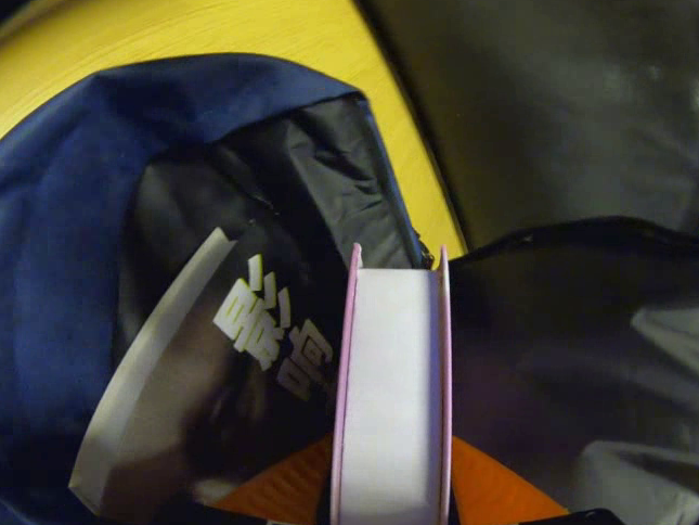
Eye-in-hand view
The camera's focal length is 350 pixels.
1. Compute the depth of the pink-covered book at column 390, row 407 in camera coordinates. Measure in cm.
10.4 cm or so.
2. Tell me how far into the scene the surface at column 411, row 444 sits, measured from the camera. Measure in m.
Looks like 0.095 m.
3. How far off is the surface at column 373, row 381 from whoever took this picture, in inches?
4.3 in, roughly.
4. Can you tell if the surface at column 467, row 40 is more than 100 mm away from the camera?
yes
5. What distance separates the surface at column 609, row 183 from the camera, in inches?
The camera is 10.8 in from the surface at column 609, row 183.
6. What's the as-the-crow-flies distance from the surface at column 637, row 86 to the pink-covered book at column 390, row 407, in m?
It's about 0.320 m.
